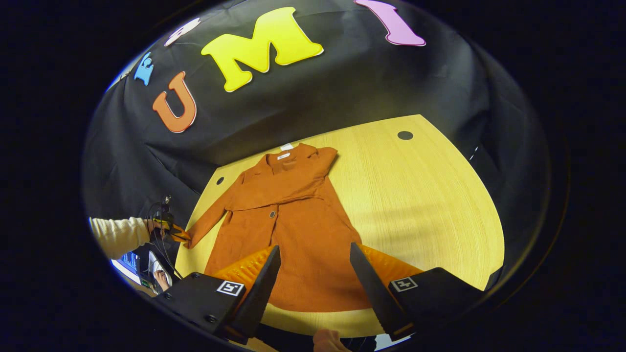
Query: Out of the spot at pixel (198, 109) and the spot at pixel (300, 241), which one is the farther away?
Result: The spot at pixel (198, 109).
Query: Out of the spot at pixel (327, 124) and the spot at pixel (407, 186), which one is the farther away?
Result: The spot at pixel (327, 124).
Query: Out of the spot at pixel (256, 73) and the spot at pixel (199, 136), which one is the farther away?
Result: The spot at pixel (199, 136).
Query: Would you say the spot at pixel (199, 217) lies more than 800 millimetres from where the camera is?
Result: No.
